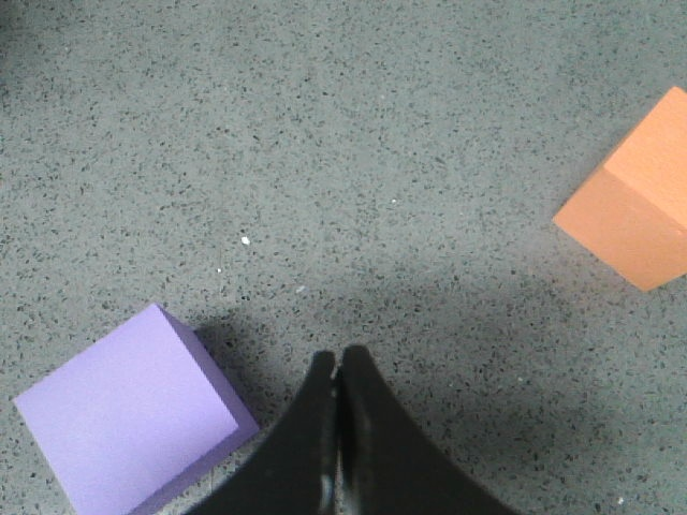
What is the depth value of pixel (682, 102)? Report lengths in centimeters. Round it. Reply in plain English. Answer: The camera sees pixel (682, 102) at a depth of 24 cm.
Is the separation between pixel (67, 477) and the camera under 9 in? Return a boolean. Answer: True
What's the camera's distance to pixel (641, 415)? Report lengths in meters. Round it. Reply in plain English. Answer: Pixel (641, 415) sits 0.26 m from the camera.
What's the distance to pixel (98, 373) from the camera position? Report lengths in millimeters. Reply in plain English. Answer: Pixel (98, 373) sits 200 mm from the camera.
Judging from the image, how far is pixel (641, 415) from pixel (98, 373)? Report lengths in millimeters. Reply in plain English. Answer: The vector from pixel (641, 415) to pixel (98, 373) has a length of 245 mm.
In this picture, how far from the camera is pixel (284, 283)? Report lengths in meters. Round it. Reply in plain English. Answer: Pixel (284, 283) lies at roughly 0.27 m from the camera.
